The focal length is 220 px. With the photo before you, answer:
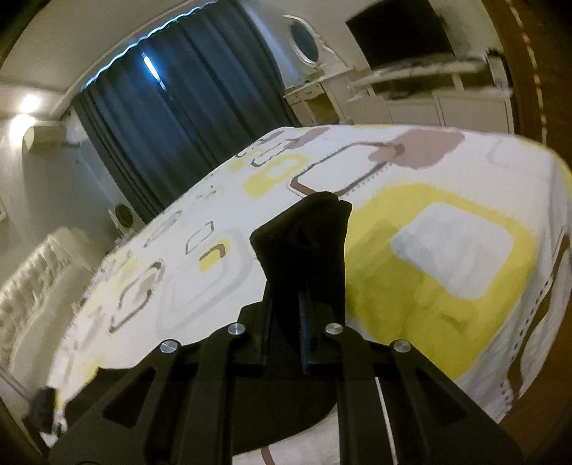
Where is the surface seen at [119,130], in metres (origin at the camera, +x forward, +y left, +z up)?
(2.200, 2.354, 1.421)

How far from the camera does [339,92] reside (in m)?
1.79

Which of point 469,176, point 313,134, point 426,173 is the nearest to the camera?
point 469,176

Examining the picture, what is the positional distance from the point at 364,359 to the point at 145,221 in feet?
11.34

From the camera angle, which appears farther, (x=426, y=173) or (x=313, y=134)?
(x=313, y=134)

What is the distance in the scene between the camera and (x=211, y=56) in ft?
7.30

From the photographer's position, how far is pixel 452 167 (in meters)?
0.27

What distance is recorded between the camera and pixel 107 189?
241.8cm

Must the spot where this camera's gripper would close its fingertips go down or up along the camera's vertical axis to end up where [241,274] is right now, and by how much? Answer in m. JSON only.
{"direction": "down", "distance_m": 0.034}

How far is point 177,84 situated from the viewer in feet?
7.39

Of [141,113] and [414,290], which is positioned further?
[141,113]

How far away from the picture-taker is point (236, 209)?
59.7 cm

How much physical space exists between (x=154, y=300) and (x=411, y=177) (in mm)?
586

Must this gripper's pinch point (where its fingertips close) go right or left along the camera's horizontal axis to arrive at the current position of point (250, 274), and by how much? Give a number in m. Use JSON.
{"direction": "left", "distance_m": 0.056}

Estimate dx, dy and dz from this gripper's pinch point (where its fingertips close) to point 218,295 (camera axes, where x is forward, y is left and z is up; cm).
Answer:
(20.5, 10.9, -6.7)

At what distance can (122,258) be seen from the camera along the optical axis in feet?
3.69

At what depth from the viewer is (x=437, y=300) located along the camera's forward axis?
0.16 meters

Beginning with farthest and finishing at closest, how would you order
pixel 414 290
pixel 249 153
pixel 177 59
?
pixel 177 59, pixel 249 153, pixel 414 290

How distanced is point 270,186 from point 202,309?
379 millimetres

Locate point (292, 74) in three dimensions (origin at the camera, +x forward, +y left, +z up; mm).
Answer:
(2627, -107, 2283)

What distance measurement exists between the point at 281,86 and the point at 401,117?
2115mm

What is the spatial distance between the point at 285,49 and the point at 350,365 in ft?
11.45

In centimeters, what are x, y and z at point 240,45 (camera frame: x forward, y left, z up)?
(227.1, 64.3, 265.7)

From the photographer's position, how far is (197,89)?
2.38 m

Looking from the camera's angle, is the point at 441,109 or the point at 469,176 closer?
the point at 469,176

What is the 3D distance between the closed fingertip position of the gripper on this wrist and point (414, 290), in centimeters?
13.3

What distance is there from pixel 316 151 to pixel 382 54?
1337 mm
